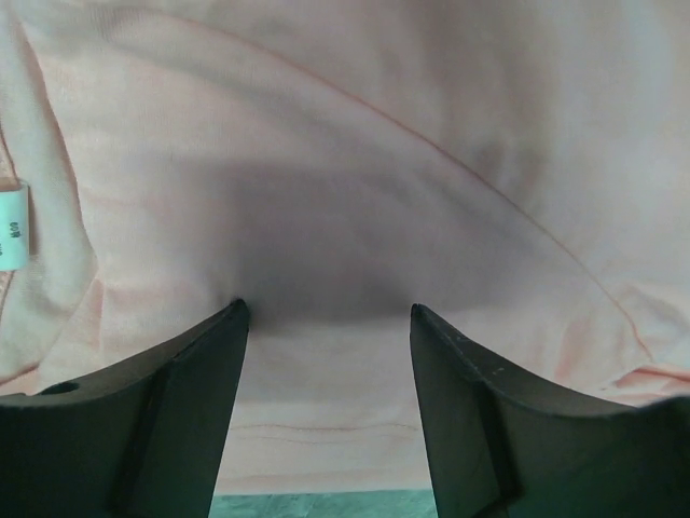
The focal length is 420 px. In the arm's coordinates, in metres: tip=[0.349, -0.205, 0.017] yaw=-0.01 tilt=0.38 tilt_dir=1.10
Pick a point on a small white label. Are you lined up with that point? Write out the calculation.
Small white label: pixel (17, 253)
Spot straight below the gripper: (325, 305)
Gap right in the picture ≈ -0.092 m
Gap up in the picture ≈ 0.029 m
Picture right, in the arm's axes = (cos(yaw), sin(yaw)) = (cos(-0.01), sin(-0.01)) = (1.000, -0.010)
Picture up, in the arm's axes = (-sin(yaw), cos(yaw)) = (0.010, 1.000)
Move = gap right * picture right + gap up * picture up = -0.092 * (1.000, -0.010) + 0.029 * (0.010, 1.000) = (-0.092, 0.030) m
New position = tip + move = (0.349, -0.205) + (-0.092, 0.030) = (0.257, -0.175) m
Length of the move = sqrt((-0.092)^2 + 0.030^2) = 0.097 m
Lined up (within 0.02 m)? 0.097 >= 0.02, so no
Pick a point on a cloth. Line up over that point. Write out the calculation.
Cloth: pixel (329, 162)
Spot straight below the gripper: (325, 305)
Gap right in the picture ≈ 0.001 m
Gap up in the picture ≈ 0.053 m
Picture right, in the arm's axes = (cos(yaw), sin(yaw)) = (cos(-0.01), sin(-0.01)) = (1.000, -0.010)
Picture up, in the arm's axes = (-sin(yaw), cos(yaw)) = (0.010, 1.000)
Move = gap right * picture right + gap up * picture up = 0.001 * (1.000, -0.010) + 0.053 * (0.010, 1.000) = (0.002, 0.053) m
New position = tip + move = (0.349, -0.205) + (0.002, 0.053) = (0.351, -0.152) m
Length of the move = sqrt(0.002^2 + 0.053^2) = 0.053 m
Lined up already (within 0.02 m)? 0.053 >= 0.02, so no
